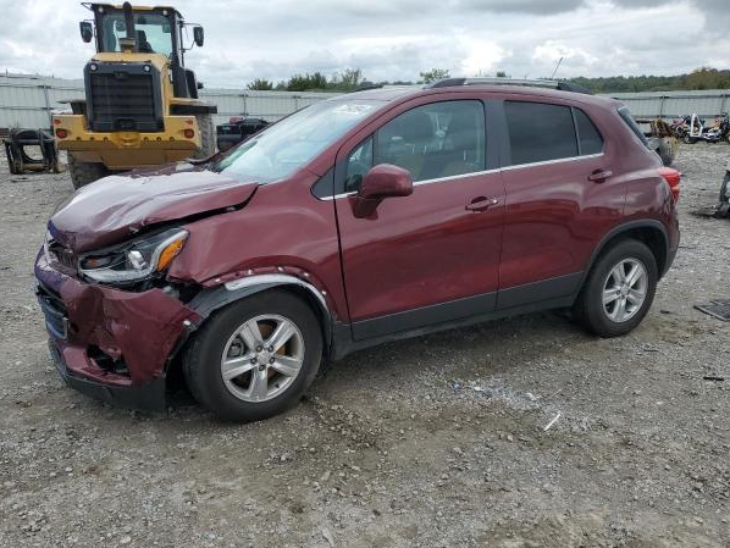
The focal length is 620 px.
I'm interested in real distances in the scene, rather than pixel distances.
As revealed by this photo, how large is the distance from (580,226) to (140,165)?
27.4 ft

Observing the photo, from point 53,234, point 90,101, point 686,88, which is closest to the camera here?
point 53,234

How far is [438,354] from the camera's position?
4.35 metres

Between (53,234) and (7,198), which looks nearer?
(53,234)

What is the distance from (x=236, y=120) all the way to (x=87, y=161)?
446 inches

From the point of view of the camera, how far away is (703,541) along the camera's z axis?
2.57 meters

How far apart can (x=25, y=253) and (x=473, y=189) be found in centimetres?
548

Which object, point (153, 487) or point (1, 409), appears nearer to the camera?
point (153, 487)

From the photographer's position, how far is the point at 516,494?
112 inches

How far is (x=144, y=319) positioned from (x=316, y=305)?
901mm

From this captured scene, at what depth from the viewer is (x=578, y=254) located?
428 centimetres

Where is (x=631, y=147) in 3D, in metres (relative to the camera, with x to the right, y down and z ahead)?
(1.93, -0.92, 4.53)

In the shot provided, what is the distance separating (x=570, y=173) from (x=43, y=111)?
998 inches

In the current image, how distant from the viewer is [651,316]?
5.18 m

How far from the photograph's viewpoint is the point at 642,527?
264cm

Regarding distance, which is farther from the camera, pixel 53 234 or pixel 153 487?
pixel 53 234

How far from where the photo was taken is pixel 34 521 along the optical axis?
8.52 feet

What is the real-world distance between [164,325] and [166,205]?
60 centimetres

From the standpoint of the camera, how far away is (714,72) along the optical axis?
53.7m

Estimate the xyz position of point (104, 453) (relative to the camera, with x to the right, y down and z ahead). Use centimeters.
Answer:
(-130, 90, 308)

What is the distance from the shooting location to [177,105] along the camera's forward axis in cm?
1069

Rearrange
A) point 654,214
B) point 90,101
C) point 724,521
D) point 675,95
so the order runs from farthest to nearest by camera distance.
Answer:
point 675,95 > point 90,101 > point 654,214 > point 724,521

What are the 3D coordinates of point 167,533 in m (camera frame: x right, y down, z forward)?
(-0.81, 1.07, 2.54)
